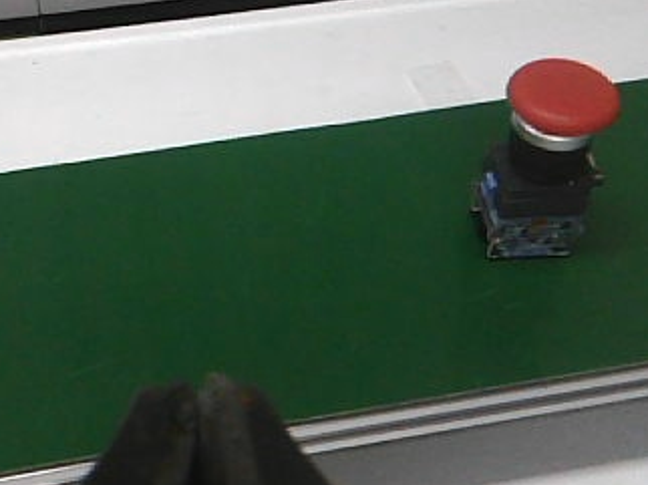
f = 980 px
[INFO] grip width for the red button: 0.036m.
